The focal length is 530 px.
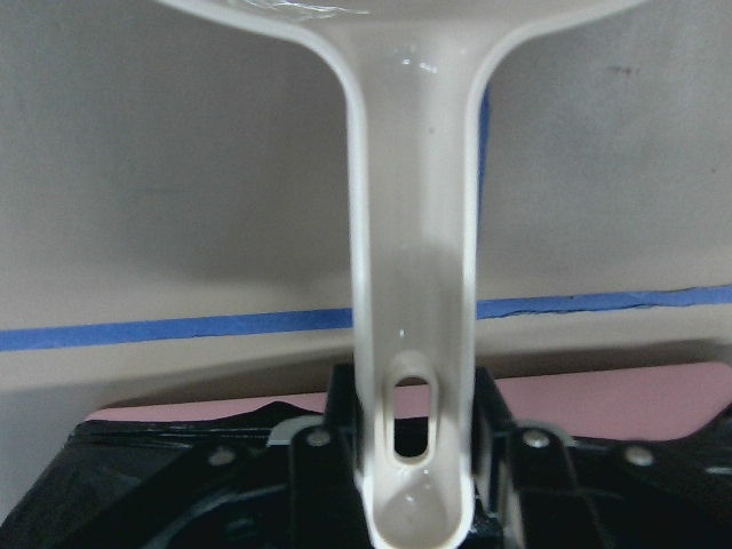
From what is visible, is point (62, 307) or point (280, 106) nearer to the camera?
point (280, 106)

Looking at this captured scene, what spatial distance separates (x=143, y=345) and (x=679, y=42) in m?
0.228

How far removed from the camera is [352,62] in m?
0.139

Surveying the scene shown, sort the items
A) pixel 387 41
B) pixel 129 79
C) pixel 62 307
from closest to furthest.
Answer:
1. pixel 387 41
2. pixel 129 79
3. pixel 62 307

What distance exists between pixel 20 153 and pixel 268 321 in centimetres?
10.4

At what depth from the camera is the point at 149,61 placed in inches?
6.76

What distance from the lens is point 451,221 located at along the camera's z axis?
14.3cm

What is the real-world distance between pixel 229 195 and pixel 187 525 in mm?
126

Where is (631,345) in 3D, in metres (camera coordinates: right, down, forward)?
(0.114, 0.032, 0.230)

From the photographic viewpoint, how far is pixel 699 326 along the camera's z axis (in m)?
0.230

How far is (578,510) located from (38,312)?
20.0cm

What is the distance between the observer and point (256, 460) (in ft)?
0.327

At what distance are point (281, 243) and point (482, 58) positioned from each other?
0.319 ft

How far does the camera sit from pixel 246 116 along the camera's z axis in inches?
7.12

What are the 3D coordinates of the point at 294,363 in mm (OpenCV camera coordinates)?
(-32, 37, 219)

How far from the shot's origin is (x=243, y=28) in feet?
0.527

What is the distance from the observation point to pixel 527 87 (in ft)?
0.608

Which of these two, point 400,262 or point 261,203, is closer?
point 400,262

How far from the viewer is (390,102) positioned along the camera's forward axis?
14.1 centimetres

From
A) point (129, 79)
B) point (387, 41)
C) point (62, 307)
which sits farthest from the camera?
point (62, 307)

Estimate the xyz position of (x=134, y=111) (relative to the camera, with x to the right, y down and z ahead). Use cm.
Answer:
(-7.9, -5.4, 17.7)

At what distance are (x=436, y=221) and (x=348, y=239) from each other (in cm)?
6.3
